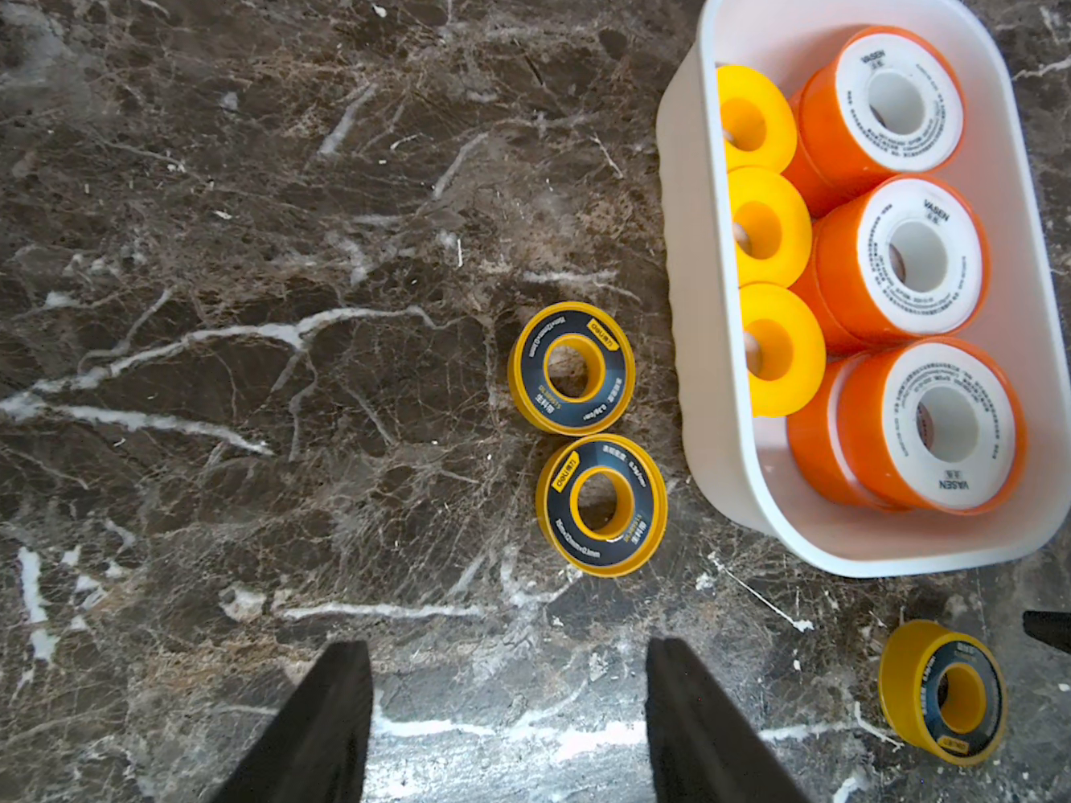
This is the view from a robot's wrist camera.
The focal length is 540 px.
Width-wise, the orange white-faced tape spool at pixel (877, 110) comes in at 7.9 centimeters.
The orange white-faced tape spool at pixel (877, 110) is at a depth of 27.6 centimeters.
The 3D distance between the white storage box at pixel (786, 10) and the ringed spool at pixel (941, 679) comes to 31.2 centimeters.
